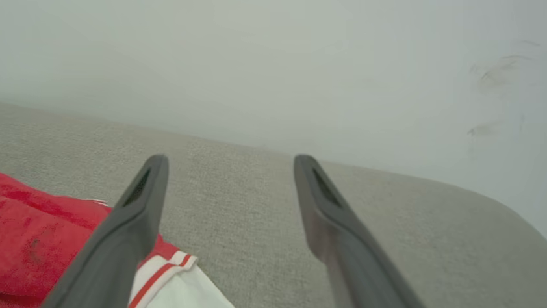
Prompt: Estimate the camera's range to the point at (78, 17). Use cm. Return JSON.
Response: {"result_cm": 49.9}

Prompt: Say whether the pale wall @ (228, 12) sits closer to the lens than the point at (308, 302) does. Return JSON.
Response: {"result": false}

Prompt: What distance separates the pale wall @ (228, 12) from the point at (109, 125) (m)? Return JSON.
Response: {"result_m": 0.255}

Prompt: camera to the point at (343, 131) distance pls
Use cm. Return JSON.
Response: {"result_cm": 58.4}

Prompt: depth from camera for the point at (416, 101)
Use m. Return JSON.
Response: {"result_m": 0.551}

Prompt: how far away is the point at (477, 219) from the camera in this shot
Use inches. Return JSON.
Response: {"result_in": 14.9}

